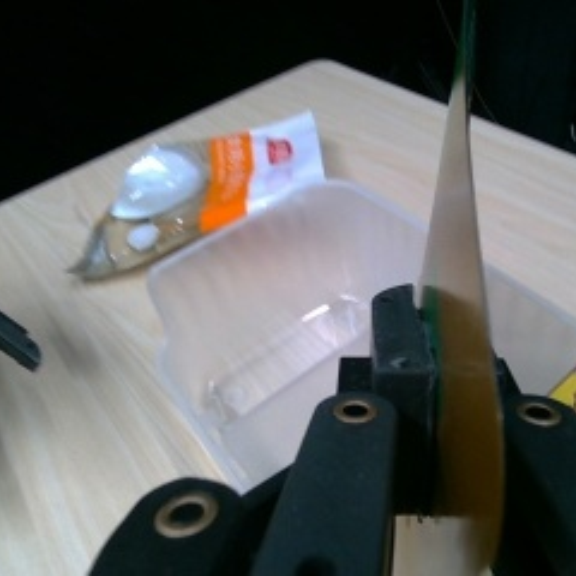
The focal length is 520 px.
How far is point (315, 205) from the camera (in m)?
0.306
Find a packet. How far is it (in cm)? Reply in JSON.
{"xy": [200, 183], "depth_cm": 43.8}
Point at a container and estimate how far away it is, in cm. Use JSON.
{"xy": [260, 294], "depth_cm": 32.0}
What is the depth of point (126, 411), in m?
0.320
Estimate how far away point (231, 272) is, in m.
0.298
